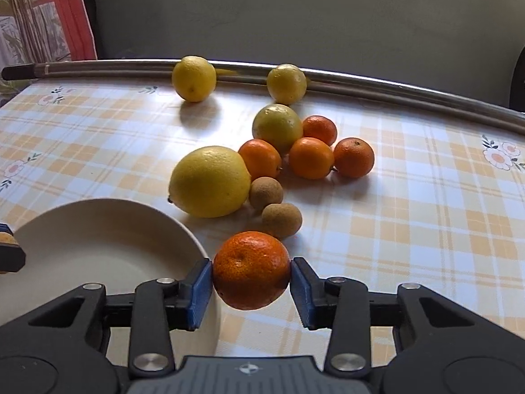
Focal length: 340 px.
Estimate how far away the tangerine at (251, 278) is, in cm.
14.4
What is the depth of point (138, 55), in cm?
160.6
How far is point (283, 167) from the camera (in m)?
0.31
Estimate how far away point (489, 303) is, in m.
0.19
